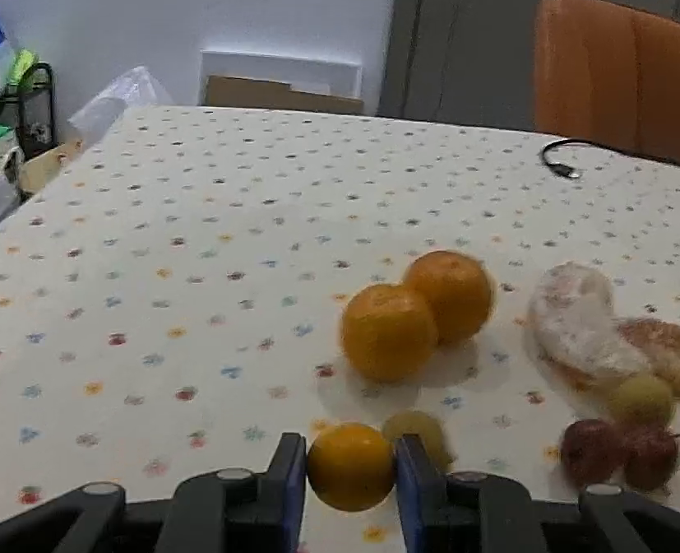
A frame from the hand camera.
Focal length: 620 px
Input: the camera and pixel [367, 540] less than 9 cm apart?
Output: no
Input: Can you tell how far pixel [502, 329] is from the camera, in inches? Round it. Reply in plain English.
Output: In camera coordinates, pixel [502, 329] has a depth of 11 in.
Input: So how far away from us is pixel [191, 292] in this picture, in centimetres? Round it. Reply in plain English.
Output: From the viewpoint of this photo, pixel [191, 292] is 28 cm away.
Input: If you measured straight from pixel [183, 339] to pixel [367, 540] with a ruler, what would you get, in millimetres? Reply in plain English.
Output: The estimated distance from pixel [367, 540] to pixel [183, 339] is 120 mm.
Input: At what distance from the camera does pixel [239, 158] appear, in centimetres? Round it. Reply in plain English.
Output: Measured from the camera, pixel [239, 158] is 44 cm away.
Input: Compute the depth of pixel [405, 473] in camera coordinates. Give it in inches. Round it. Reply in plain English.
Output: Pixel [405, 473] sits 5 in from the camera.
